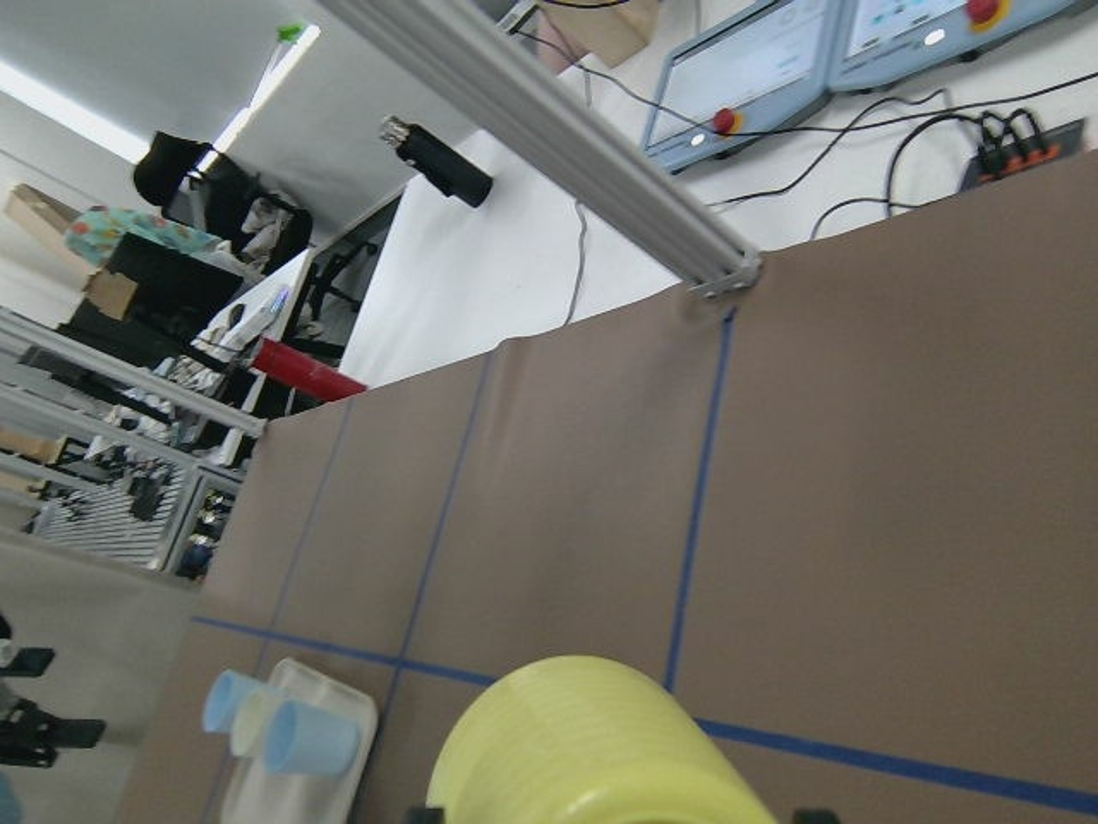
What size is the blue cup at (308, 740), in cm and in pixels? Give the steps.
Actual size ~ 10.0 cm
Endpoints: (269, 734), (357, 748)
Size in the image = sqrt((357 - 269)**2 + (748 - 734)**2) = 89 px
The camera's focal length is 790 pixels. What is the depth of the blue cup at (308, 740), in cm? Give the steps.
Distance = focal length * actual size / size in the image = 790 * 10.0 / 89 = 88.8 cm
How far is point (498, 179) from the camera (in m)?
1.513
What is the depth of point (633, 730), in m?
0.160
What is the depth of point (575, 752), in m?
0.152
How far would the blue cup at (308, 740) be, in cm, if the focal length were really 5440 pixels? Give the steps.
Distance = focal length * actual size / size in the image = 5440 * 10.0 / 89 = 611.2 cm
